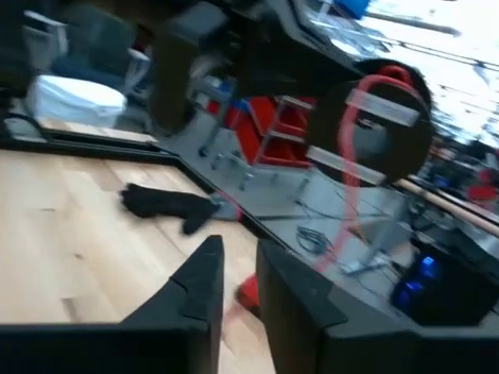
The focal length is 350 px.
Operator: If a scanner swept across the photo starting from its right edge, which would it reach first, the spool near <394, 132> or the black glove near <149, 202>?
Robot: The spool
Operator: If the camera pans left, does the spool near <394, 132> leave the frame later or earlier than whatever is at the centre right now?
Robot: Earlier
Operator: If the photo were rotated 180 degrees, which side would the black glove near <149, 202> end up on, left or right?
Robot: Right
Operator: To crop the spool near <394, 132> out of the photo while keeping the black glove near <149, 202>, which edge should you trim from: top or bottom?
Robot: Top
